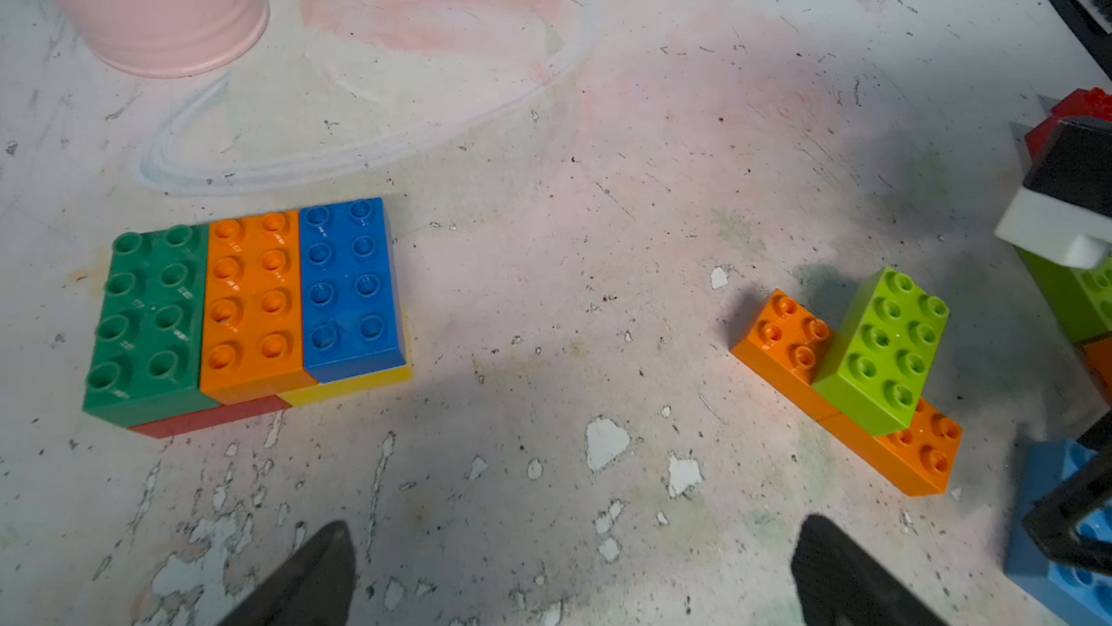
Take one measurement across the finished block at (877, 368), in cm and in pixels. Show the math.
Actual size ~ 6.5 cm
Edges: (852, 419), (918, 287)
Apparent size = sqrt((918 - 852)**2 + (419 - 287)**2) = 148 px
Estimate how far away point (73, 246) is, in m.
0.214
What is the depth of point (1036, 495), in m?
0.213
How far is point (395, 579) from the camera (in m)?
0.175
